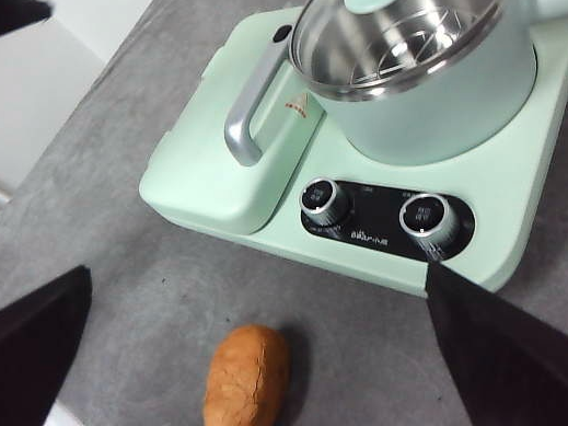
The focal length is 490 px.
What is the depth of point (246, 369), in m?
0.363
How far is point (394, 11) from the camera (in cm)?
33.6
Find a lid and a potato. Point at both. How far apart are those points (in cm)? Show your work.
Lid: at (414, 1), depth ≈ 33.9 cm
Potato: at (247, 373), depth ≈ 36.1 cm
Offset across the image ≈ 28.8 cm
Depth offset = 36.1 − 33.9 = 2.2 cm
Distance = √(offset across the image² + depth offset²) = √(28.8² + 2.2²) = 28.9 cm
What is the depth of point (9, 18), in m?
0.332
